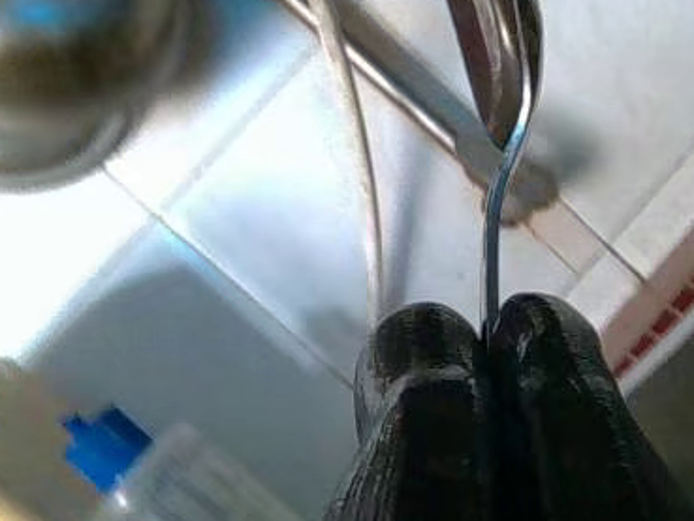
**Question:** Camera-wise, point <311, 247> or the spoon at pixel <474, 2>, which is closer?
**Answer:** spoon at pixel <474, 2>

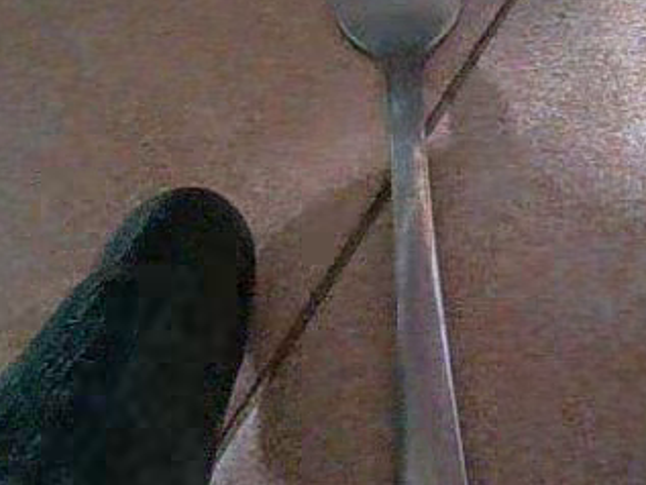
**Question:** Camera-wise, point <467, 361> or the desk at pixel <88, 119>, which is closer?
**Answer:** point <467, 361>

